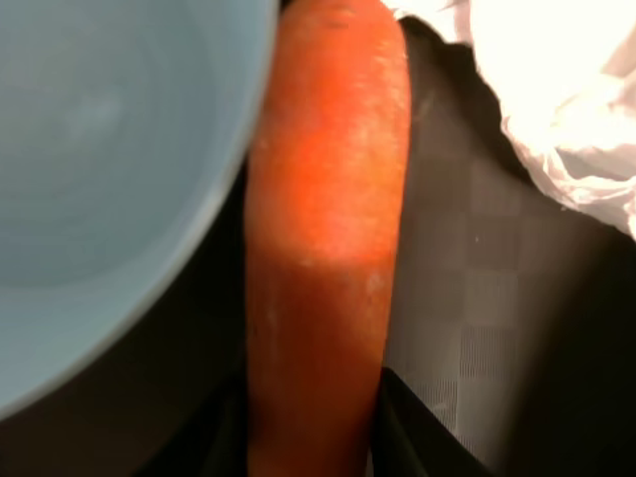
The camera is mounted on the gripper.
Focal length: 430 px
If you stretched a string from the small light-blue bowl at 28,186 straight to the crumpled white tissue at 599,107, how long would it be?
Approximately 123 mm
Quick check: how far is pixel 166,190 from the orange carrot stick at 326,227?
Approximately 45 mm
How far is the orange carrot stick at 326,227 from where the picture was taken?
Approximately 72 mm
Estimate the extra distance from the camera to pixel 561,229 compared with pixel 355,56.
Approximately 26 mm
What's the 3D distance pixel 445,366 to pixel 58,151?
Approximately 102 mm
40 mm: is the crumpled white tissue at 599,107 farther than that from the camera? Answer yes or no.
Yes
How far from pixel 355,56 is pixel 561,229?
Approximately 62 mm
